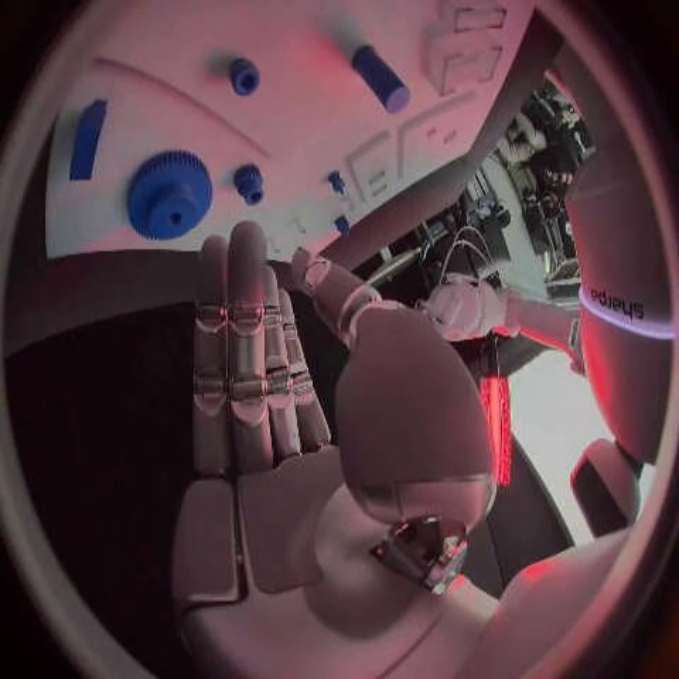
> Estimate the camera's range to the point at (401, 170). Give it in inches.
8.7 inches
> Calculate the distance from the point at (310, 139) to the point at (405, 159). Give it in inches.
5.8 inches
> how far between the point at (293, 219) and the point at (401, 170)
Give it in inches.
6.4 inches
> is the point at (389, 149) more distant from the lens than the point at (293, 219)
True or false?
false
> Can you see whether the point at (405, 159) or the point at (497, 256) is farther from the camera?
the point at (497, 256)
> Tell me the distance from the viewpoint to the point at (316, 197). Give it in inches.
8.0 inches
> What distance is the point at (310, 139) from the camera at, in inches?
4.8 inches
